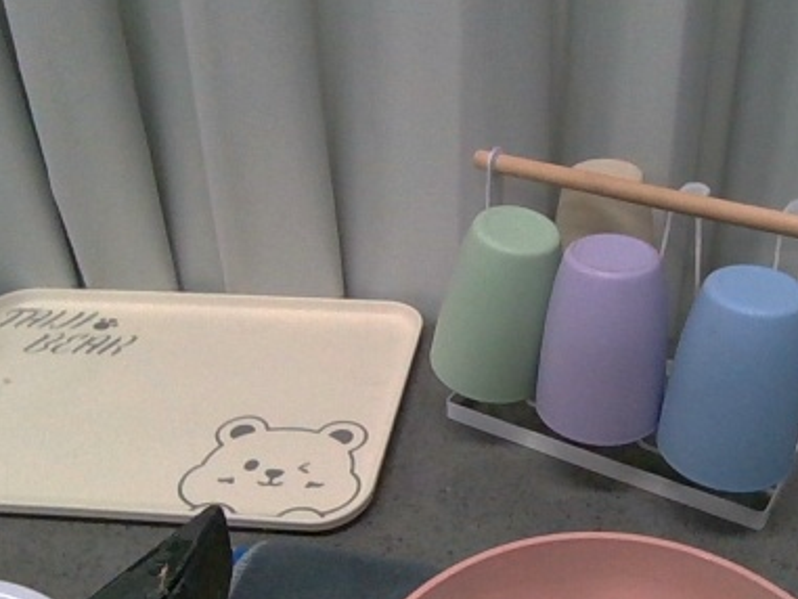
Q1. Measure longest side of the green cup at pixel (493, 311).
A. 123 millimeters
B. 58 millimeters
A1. A.

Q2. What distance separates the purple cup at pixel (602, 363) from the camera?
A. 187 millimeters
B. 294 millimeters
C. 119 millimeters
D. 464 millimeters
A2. D.

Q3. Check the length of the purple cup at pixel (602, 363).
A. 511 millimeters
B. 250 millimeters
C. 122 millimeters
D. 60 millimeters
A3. C.

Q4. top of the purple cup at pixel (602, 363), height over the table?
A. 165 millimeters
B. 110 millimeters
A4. A.

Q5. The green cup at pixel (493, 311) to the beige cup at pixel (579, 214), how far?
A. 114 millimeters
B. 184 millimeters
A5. A.

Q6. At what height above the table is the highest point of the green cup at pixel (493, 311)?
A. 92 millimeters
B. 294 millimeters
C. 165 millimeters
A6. C.

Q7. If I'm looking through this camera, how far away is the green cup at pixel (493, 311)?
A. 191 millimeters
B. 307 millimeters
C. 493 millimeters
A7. C.

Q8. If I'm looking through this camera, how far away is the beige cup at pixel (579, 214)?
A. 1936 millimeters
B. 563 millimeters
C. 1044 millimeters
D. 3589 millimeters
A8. B.

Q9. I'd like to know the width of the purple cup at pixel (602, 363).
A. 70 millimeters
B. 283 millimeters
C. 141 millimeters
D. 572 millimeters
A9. A.

